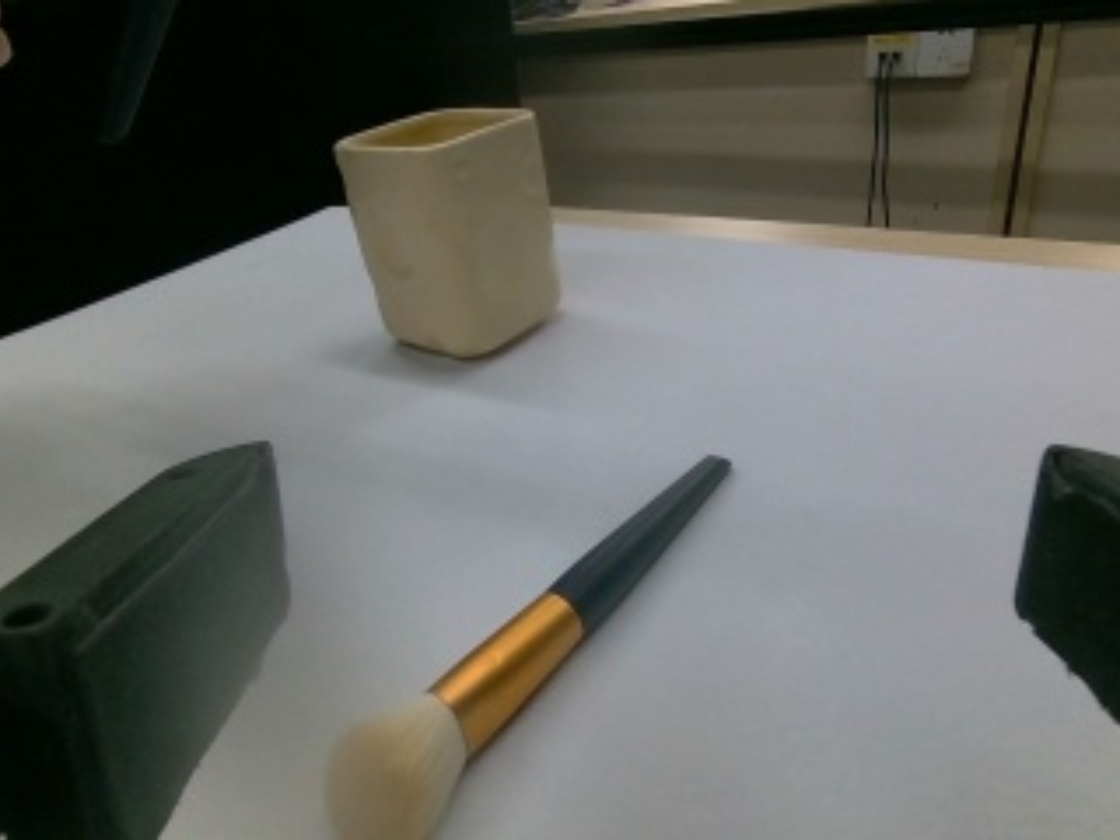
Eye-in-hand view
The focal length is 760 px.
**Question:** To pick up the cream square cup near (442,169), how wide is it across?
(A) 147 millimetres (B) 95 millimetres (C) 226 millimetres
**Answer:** (B)

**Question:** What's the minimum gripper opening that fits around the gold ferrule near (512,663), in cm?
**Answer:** 1.8 centimetres

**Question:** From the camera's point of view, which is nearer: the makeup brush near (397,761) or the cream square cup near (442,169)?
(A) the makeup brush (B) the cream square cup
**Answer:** (A)

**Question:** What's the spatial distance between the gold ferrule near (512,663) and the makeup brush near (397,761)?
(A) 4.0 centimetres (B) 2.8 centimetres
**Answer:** (A)

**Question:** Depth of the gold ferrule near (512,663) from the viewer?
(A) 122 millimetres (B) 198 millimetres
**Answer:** (B)

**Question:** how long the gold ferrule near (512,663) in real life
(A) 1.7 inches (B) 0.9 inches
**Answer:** (A)

